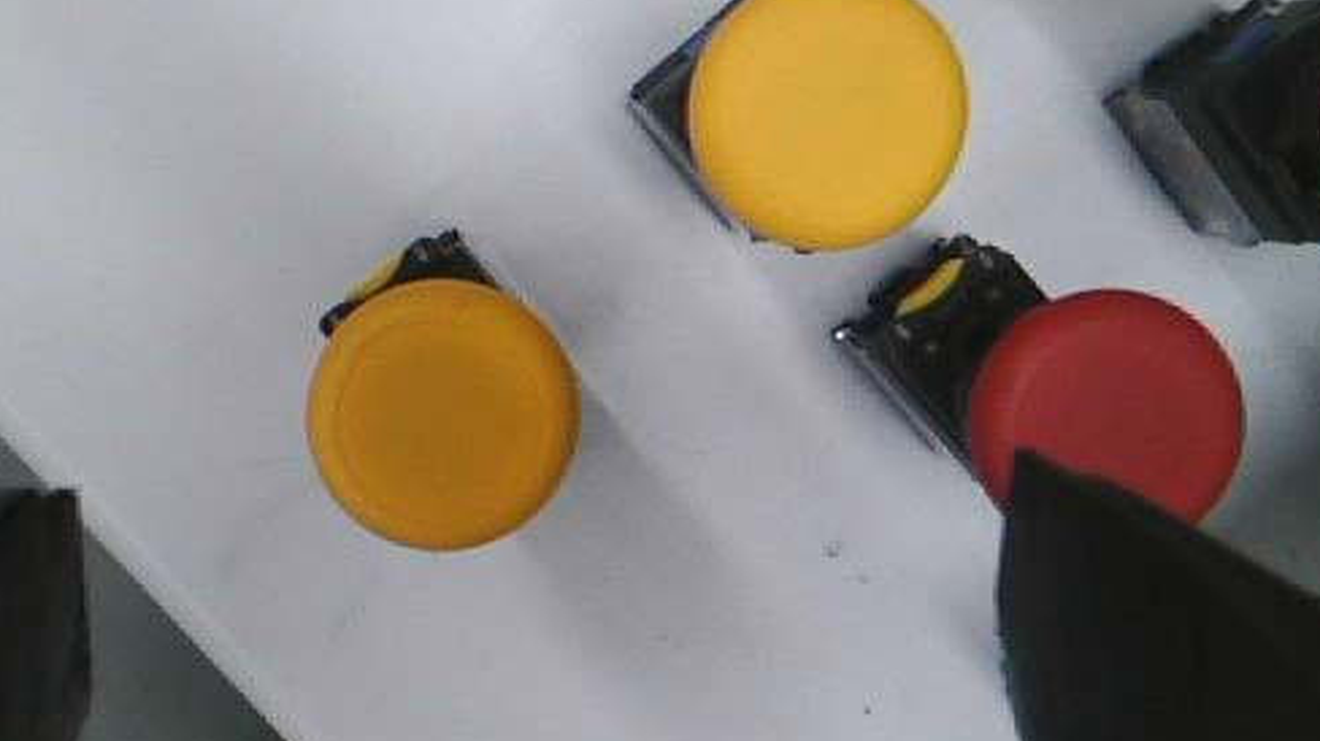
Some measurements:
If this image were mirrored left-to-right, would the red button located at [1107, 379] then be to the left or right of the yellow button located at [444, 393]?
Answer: left
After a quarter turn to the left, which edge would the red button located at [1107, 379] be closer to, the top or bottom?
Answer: top
